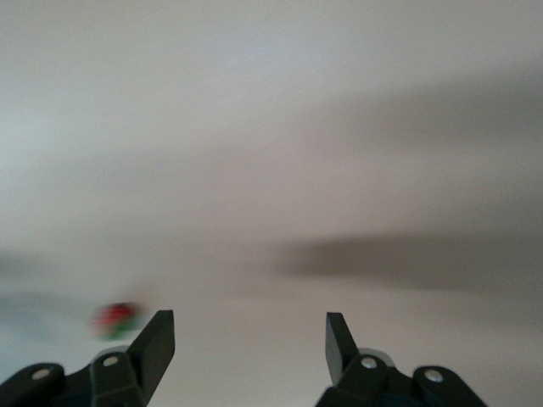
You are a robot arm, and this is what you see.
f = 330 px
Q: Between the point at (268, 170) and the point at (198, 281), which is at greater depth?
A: the point at (198, 281)
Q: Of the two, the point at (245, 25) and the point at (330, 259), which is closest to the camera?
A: the point at (245, 25)
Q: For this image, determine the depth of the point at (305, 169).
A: 0.204 m
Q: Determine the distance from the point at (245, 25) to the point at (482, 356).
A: 0.252 m
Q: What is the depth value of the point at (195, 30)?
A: 0.196 m
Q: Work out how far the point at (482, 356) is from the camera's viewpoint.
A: 0.210 m
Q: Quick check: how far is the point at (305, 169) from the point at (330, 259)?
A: 0.063 m
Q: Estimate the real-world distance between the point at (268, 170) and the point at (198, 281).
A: 0.114 m
